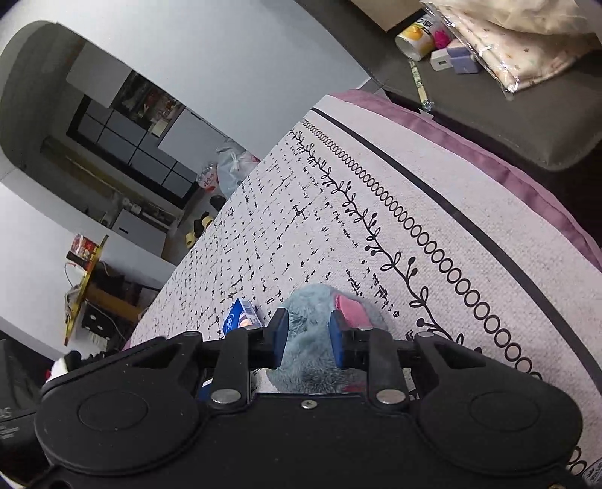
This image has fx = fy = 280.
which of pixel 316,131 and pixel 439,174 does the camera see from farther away Pixel 316,131
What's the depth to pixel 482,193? 6.6 inches
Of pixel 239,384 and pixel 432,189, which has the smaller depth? Pixel 239,384
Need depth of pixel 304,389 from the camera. 5.3 inches
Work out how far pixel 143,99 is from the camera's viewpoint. 90.5 inches
